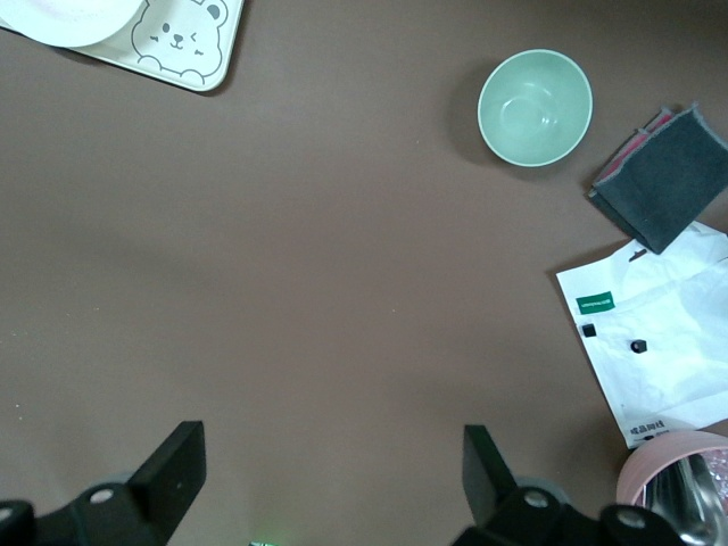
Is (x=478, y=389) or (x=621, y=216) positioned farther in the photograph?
(x=478, y=389)

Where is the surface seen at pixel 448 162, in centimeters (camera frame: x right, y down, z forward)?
(10.0, -13.8, 54.0)

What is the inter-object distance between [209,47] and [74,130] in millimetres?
211

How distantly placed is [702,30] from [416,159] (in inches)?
13.66

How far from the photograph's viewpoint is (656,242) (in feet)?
1.720

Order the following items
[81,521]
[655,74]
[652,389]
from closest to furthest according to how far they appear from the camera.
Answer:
[81,521] → [655,74] → [652,389]

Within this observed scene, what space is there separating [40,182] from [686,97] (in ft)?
2.673

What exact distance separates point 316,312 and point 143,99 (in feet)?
1.146

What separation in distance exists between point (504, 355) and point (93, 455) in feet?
2.040

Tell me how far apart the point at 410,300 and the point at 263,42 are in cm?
36.7

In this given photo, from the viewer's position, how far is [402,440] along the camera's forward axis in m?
0.615

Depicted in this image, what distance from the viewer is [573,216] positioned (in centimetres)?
54.1

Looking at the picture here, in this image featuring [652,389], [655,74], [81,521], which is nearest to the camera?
[81,521]

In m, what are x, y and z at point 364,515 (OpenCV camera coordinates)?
(-0.004, 0.354, 0.643)

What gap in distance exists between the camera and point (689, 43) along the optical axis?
49.6 centimetres

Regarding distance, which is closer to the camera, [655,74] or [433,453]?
[655,74]

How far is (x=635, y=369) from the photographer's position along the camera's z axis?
56.6 centimetres

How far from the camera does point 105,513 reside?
99mm

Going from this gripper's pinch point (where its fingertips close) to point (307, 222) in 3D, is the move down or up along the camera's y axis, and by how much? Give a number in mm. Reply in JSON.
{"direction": "up", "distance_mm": 127}

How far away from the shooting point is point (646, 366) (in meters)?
0.564

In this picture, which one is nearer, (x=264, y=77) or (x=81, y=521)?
(x=81, y=521)

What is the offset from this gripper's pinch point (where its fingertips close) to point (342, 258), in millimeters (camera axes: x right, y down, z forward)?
(-20, -81, 409)

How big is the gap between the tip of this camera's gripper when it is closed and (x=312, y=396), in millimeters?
467

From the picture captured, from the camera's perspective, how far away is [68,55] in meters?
0.550

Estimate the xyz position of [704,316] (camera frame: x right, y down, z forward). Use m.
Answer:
(0.425, 0.053, 0.548)

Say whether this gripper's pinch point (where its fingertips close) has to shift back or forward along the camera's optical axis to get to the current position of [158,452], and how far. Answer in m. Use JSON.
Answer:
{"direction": "back", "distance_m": 0.037}

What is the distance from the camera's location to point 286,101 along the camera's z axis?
1.776 feet
